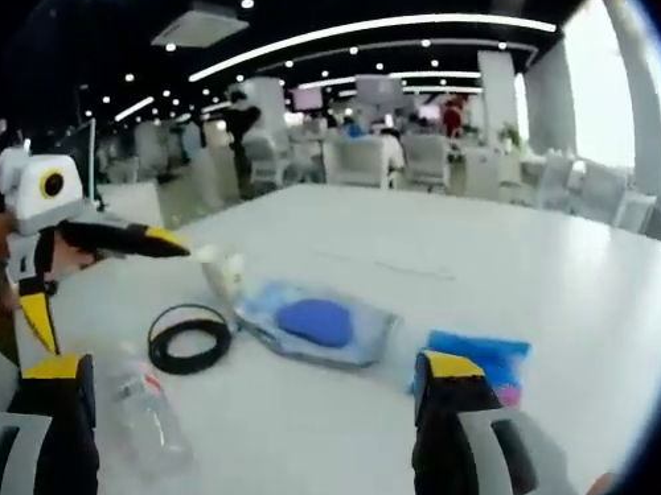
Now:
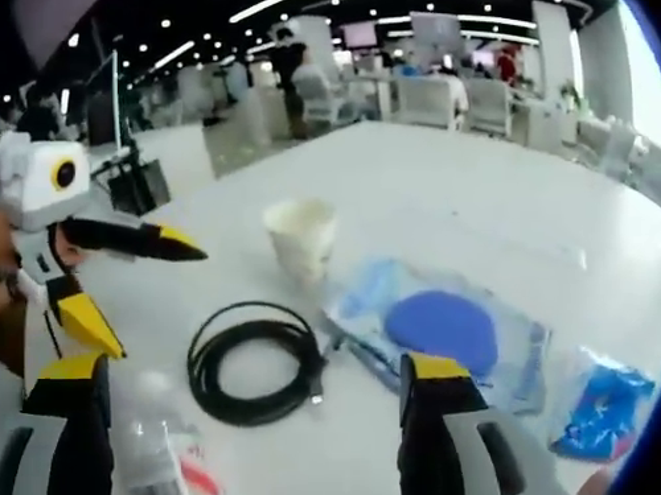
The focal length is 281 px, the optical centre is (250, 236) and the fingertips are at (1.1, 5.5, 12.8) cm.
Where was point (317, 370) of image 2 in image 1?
[227, 340]
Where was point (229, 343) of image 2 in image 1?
[173, 331]
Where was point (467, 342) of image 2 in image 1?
[330, 327]
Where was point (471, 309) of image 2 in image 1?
[335, 308]
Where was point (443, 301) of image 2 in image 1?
[316, 304]
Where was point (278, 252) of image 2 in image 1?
[206, 277]
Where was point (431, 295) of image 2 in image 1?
[309, 301]
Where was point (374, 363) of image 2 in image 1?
[266, 339]
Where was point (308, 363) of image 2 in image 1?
[222, 337]
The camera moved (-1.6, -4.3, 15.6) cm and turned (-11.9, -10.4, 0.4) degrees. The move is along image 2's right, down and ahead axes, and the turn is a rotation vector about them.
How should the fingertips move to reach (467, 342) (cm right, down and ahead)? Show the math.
Same point in image 1: (330, 327)
Lens distortion: too large to triangulate
Depth by eye ≈ 16.5 cm
Right of the camera ≈ 17.6 cm
Down from the camera ≈ 8.6 cm
From the fingertips = (right, down, depth) − fingertips = (17.6, 8.6, 16.5) − (1.1, 5.5, 12.8) = (16.5, 3.1, 3.7) cm
Is that point where the fingertips would close? no
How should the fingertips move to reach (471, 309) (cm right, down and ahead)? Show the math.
Same point in image 1: (335, 308)
Lens distortion: too large to triangulate
Depth by eye ≈ 18.7 cm
Right of the camera ≈ 19.7 cm
Down from the camera ≈ 6.5 cm
From the fingertips = (right, down, depth) − fingertips = (19.7, 6.5, 18.7) − (1.1, 5.5, 12.8) = (18.6, 1.0, 5.9) cm
Is that point where the fingertips would close? no
